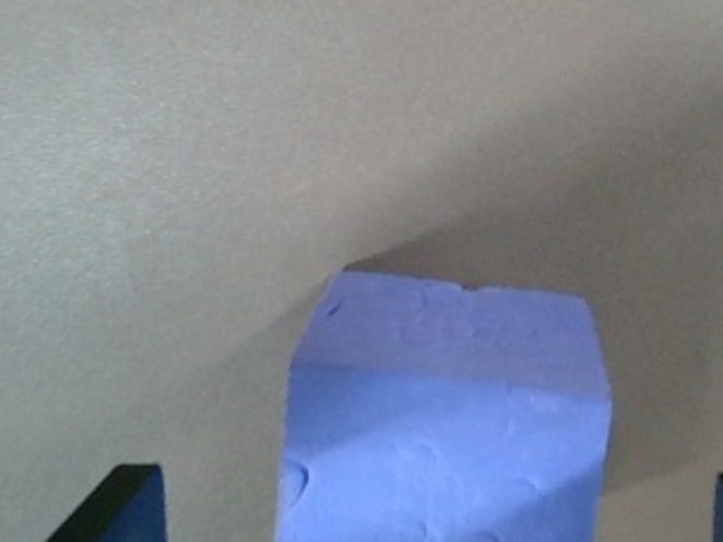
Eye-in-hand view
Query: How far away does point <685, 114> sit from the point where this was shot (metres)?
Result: ~0.207 metres
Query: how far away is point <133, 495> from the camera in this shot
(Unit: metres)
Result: ~0.149 metres
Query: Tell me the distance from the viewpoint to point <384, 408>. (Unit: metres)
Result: ~0.175 metres
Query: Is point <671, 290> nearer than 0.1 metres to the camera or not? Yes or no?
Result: no
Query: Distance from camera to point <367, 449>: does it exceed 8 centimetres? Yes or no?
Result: yes
